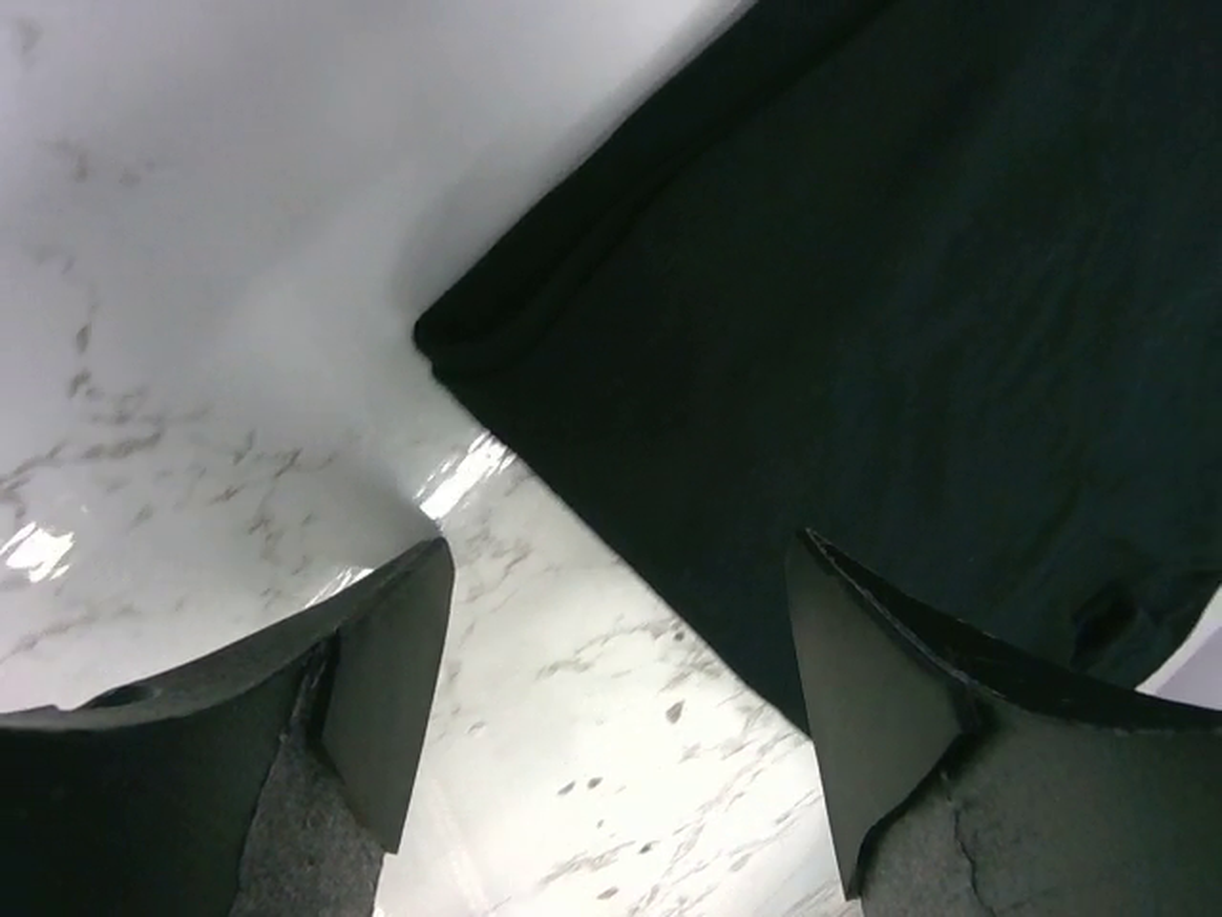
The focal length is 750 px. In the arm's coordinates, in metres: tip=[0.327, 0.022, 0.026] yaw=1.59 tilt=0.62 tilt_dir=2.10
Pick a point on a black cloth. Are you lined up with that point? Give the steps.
Black cloth: at (875, 291)
Going straight down, the gripper lands at: (569, 507)
Offset right in the image ~ 0.084 m
Offset up in the image ~ 0.032 m
Image right, in the arm's axes = (cos(yaw), sin(yaw)) = (cos(1.59), sin(1.59)) = (-0.019, 1.000)
Image up, in the arm's axes = (-sin(yaw), cos(yaw)) = (-1.000, -0.019)
Move = offset right * image right + offset up * image up = 0.084 * (-0.019, 1.000) + 0.032 * (-1.000, -0.019) = (-0.034, 0.083) m
Goal = tip + move = (0.327, 0.022) + (-0.034, 0.083) = (0.293, 0.105) m
Length of the move = sqrt((-0.034)**2 + 0.083**2) = 0.090 m
Lined up (within 0.02 m)? 0.090 >= 0.02, so no
